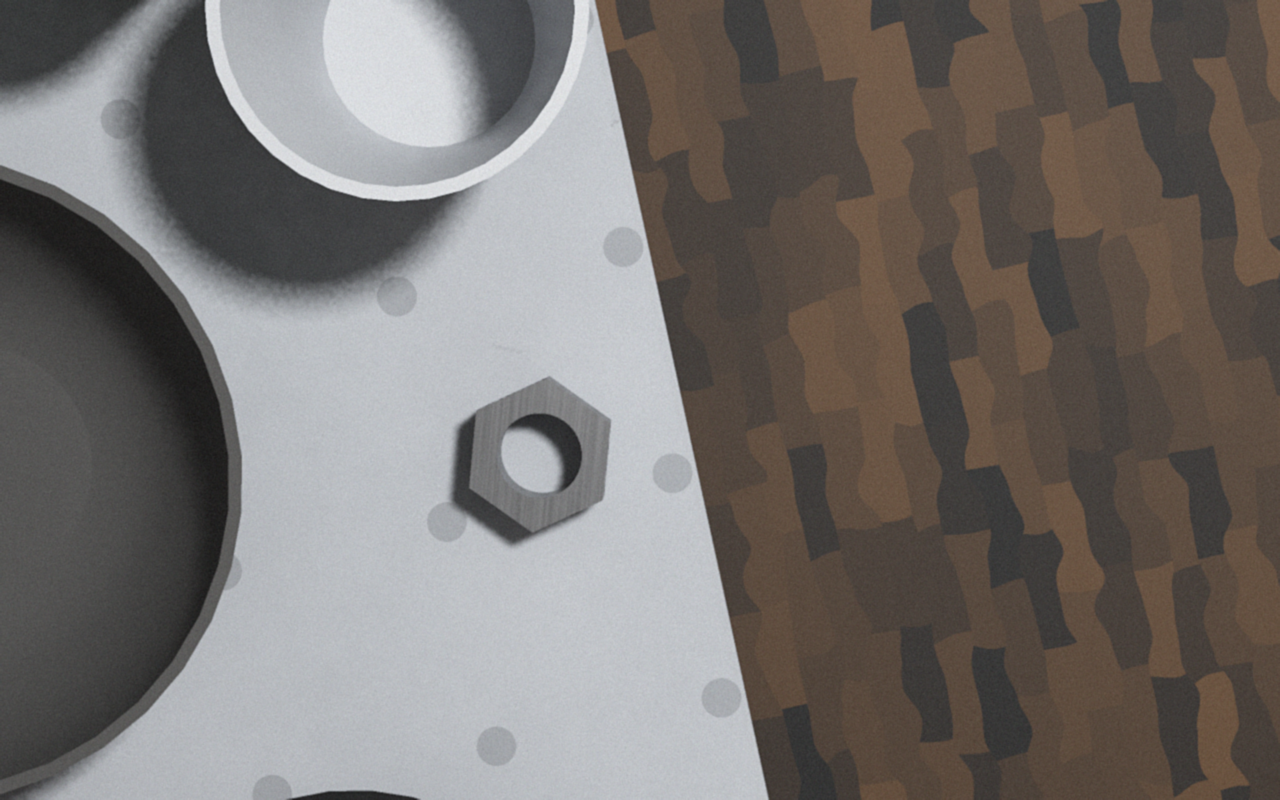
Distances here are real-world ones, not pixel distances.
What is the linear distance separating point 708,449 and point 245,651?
78.0cm

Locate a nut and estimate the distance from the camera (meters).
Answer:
[518, 497], 0.670 meters

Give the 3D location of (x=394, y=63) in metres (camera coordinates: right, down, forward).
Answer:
(-0.059, -0.081, 0.679)

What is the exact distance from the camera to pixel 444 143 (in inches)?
26.76

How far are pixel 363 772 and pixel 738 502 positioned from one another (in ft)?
2.553

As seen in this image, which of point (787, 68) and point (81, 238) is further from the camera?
point (787, 68)

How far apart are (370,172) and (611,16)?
33.23 inches

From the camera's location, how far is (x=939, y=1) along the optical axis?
4.746ft

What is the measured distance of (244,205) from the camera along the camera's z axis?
26.97 inches

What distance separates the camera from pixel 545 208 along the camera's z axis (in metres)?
0.684

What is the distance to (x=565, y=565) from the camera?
688mm

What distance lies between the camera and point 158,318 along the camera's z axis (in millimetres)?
657

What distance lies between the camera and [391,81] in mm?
679

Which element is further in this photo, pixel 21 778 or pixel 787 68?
pixel 787 68

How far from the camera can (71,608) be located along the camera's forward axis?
0.682 metres

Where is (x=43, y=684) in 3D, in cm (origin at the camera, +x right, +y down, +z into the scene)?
(-14.2, 6.8, 67.0)

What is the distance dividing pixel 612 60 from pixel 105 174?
30.81 inches

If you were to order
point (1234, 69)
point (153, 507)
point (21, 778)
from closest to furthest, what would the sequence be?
1. point (21, 778)
2. point (153, 507)
3. point (1234, 69)
